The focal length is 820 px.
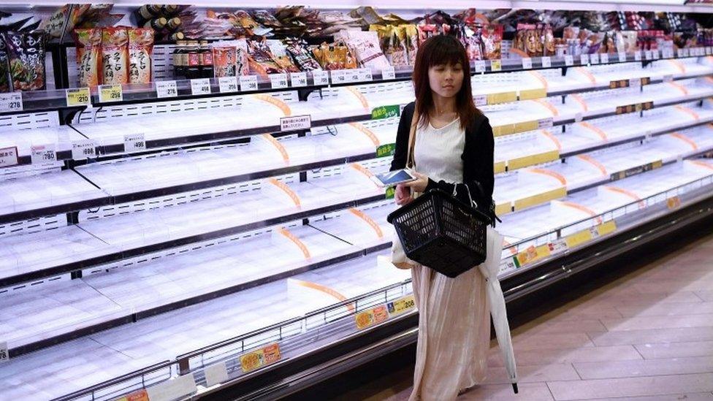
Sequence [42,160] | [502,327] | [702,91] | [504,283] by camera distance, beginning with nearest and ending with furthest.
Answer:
[42,160], [502,327], [504,283], [702,91]

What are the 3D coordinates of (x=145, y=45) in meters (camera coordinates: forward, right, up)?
(3.18, -0.81, 0.60)

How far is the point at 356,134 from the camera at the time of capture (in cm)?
405

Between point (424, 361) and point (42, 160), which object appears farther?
point (424, 361)

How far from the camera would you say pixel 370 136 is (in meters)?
4.02

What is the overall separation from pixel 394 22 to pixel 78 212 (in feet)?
6.43

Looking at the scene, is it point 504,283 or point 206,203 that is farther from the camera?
point 504,283

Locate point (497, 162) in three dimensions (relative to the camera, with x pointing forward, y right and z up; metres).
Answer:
(4.70, 0.80, 0.22)

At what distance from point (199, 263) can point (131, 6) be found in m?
1.11

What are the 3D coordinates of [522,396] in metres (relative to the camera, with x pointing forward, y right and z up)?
(3.69, 0.75, -0.88)

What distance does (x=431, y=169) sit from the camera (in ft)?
10.2

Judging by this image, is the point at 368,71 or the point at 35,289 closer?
the point at 35,289

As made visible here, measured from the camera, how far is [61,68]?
3.12 metres

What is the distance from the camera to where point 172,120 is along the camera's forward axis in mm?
3389

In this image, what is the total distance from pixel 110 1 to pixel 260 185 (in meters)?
1.18

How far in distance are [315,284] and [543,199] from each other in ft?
5.96

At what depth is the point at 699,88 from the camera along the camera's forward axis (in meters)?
6.98

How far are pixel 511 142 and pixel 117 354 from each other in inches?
120

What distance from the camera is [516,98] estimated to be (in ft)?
15.6

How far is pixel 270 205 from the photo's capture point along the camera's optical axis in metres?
3.63

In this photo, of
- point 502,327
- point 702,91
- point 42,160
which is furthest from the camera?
point 702,91

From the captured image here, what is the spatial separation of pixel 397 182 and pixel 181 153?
1201 mm

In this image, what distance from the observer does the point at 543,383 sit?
3.82 meters
